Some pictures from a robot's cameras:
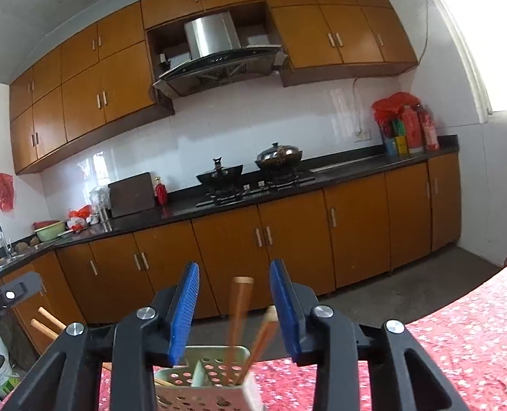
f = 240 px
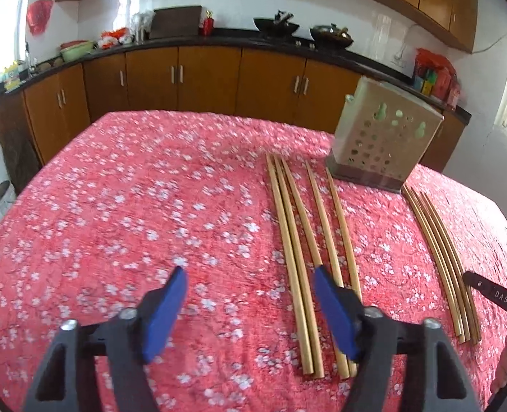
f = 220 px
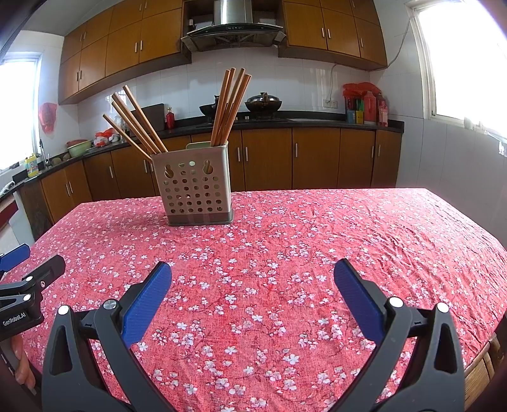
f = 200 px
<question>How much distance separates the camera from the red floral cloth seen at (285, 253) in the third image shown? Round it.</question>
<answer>Approximately 1 foot.</answer>
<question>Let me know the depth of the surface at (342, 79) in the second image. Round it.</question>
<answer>Close to 4 feet.</answer>
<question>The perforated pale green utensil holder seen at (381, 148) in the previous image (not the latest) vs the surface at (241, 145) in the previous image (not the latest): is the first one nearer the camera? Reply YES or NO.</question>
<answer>YES.</answer>
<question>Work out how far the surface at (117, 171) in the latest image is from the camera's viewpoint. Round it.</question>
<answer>Somewhere near 5 feet.</answer>
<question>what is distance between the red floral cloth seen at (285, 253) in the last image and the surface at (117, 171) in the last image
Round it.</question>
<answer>approx 6 feet</answer>
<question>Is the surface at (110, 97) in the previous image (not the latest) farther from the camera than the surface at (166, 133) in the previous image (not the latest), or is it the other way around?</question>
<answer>That's the surface at (110, 97) in the previous image (not the latest).</answer>
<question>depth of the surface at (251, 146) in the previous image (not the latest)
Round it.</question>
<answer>It's about 1 foot away.</answer>
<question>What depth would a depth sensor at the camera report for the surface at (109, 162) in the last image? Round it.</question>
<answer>4 feet from the camera.</answer>
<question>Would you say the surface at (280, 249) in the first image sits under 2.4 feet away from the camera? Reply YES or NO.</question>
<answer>NO.</answer>
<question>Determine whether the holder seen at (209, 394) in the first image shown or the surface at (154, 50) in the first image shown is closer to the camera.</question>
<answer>Going with the holder seen at (209, 394) in the first image shown.</answer>
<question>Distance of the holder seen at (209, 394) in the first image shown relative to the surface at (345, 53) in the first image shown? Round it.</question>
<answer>I'd say 6 feet.</answer>
